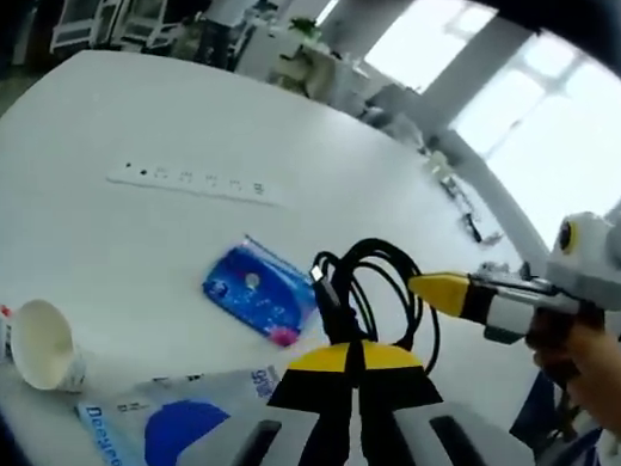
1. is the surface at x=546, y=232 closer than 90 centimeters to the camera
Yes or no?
no
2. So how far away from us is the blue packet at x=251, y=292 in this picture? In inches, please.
11.4 inches
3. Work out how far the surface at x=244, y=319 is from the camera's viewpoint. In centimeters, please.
26.7 centimeters
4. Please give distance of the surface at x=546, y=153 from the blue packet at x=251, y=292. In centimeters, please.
242.7 centimeters
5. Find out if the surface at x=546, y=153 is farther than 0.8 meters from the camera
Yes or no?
yes
